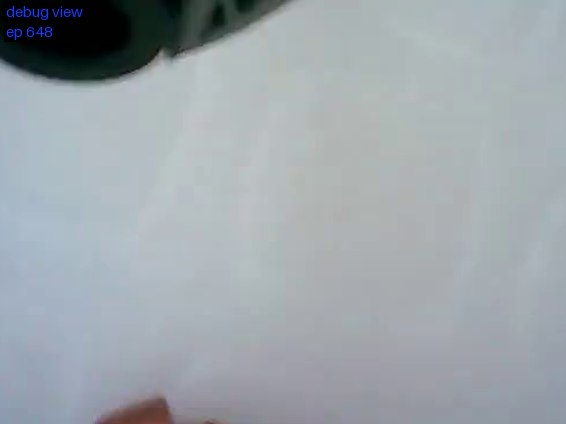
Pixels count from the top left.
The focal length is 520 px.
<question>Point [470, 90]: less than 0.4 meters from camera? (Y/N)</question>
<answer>Y</answer>
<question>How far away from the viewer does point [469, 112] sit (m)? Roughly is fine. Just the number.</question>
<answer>0.23</answer>
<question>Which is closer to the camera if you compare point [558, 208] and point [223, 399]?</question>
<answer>point [558, 208]</answer>
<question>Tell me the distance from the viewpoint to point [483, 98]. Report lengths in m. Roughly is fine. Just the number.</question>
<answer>0.23</answer>
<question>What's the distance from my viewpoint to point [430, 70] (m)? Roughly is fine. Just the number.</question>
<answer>0.23</answer>
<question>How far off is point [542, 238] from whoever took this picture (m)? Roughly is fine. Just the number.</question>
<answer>0.24</answer>
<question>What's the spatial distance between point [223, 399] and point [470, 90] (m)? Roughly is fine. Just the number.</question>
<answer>0.20</answer>
